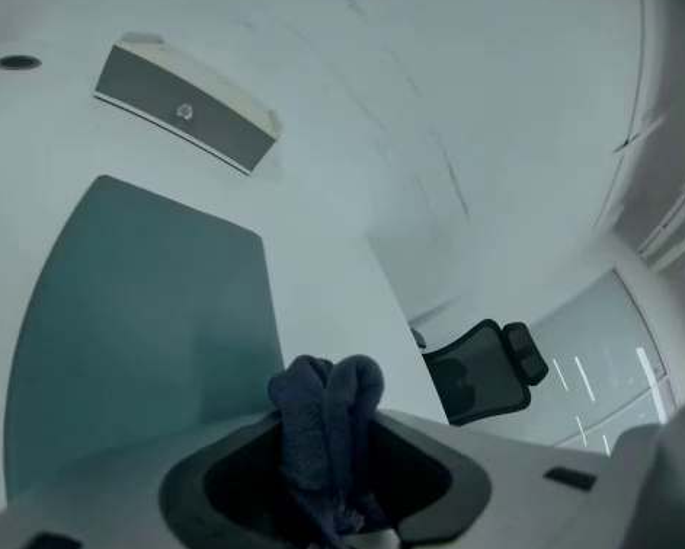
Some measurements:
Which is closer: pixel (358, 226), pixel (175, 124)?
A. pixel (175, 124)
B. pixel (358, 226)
A

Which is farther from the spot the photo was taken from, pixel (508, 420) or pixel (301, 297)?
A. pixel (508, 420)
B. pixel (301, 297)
A

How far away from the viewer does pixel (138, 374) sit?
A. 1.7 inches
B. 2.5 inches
B

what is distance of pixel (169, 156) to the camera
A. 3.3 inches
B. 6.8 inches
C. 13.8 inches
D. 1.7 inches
B

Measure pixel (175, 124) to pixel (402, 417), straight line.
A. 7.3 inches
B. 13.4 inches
B

